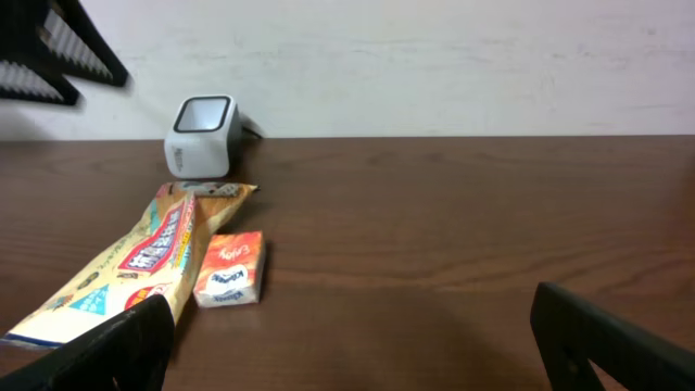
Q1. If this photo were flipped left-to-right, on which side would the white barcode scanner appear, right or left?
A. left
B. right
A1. B

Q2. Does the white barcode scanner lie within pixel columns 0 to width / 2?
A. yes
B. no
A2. A

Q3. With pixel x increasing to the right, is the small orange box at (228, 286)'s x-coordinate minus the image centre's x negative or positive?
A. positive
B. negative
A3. B

